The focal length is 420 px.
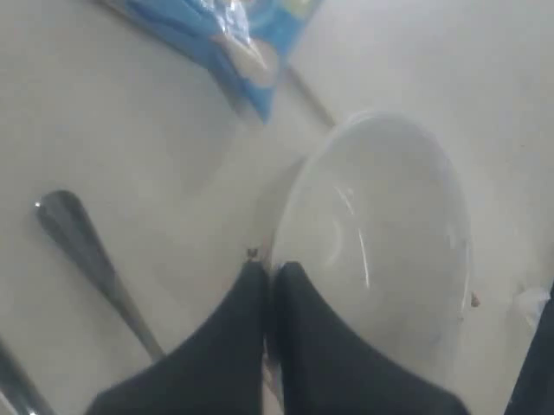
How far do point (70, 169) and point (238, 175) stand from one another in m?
0.08

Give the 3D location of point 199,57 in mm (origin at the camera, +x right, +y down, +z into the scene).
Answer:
(-41, -71, 232)

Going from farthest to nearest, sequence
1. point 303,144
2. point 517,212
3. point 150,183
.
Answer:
1. point 517,212
2. point 303,144
3. point 150,183

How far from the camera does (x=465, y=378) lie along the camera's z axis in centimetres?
28.9

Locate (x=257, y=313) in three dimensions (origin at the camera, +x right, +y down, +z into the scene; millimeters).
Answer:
(-4, 25, 87)

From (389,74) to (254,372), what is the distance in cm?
29.1

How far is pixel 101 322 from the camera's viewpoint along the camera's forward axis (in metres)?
0.18

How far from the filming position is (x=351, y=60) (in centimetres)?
30.0

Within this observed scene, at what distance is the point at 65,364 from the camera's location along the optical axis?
0.17m

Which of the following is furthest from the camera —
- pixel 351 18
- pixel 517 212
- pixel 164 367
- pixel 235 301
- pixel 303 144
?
pixel 517 212

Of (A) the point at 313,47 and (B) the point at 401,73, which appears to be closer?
(A) the point at 313,47

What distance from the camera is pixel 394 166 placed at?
7.45 inches

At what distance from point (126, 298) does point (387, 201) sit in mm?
124

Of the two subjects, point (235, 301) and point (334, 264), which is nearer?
point (235, 301)

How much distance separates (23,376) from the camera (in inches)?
6.50

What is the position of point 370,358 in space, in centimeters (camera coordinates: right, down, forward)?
(1.5, 2.8, 7.0)

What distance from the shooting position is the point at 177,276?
20.4 cm

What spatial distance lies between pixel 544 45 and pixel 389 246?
0.40 meters

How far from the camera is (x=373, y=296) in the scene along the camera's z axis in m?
0.19

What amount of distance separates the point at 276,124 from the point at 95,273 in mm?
129

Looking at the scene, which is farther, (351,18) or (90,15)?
(351,18)

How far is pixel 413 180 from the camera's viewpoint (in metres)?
0.19

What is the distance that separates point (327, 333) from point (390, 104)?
0.26 meters
